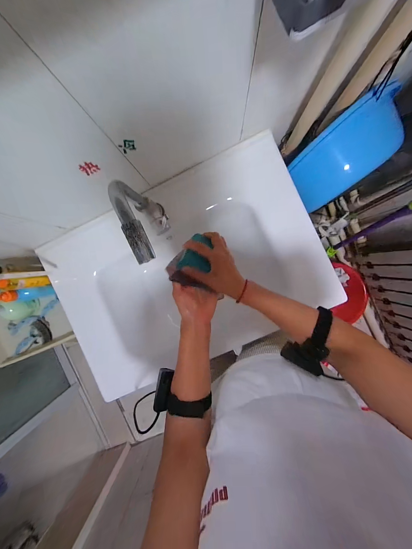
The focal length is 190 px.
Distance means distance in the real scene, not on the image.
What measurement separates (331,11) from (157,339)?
661 mm

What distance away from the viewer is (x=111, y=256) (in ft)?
1.828

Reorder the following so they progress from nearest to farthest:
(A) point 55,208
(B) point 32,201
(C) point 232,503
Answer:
(C) point 232,503, (B) point 32,201, (A) point 55,208

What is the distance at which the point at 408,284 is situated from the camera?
31.97 inches

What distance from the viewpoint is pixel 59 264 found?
0.525 metres

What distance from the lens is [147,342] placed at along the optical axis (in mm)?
579

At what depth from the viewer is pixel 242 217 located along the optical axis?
58.2cm

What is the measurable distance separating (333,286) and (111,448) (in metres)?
1.802

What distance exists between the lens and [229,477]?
215 millimetres

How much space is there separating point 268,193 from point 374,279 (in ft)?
2.804

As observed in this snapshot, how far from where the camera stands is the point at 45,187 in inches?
16.47

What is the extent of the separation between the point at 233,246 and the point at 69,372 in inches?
60.85

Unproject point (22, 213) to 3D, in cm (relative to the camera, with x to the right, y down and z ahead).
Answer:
(-38.4, -12.8, 40.1)

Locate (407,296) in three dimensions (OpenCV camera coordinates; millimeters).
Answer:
(875, 94, 834)

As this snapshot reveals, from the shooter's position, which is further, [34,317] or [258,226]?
[34,317]

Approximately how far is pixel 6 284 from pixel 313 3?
2.265 ft

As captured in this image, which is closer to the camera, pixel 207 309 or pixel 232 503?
pixel 232 503

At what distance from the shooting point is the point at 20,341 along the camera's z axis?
649 millimetres

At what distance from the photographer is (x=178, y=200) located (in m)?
0.578

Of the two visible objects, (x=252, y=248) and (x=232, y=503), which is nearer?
(x=232, y=503)

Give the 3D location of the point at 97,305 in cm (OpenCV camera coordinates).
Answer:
(-30.6, 8.7, 54.0)

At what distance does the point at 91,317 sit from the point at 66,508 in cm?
139.6

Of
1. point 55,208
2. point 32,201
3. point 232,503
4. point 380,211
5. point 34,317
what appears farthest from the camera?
point 380,211
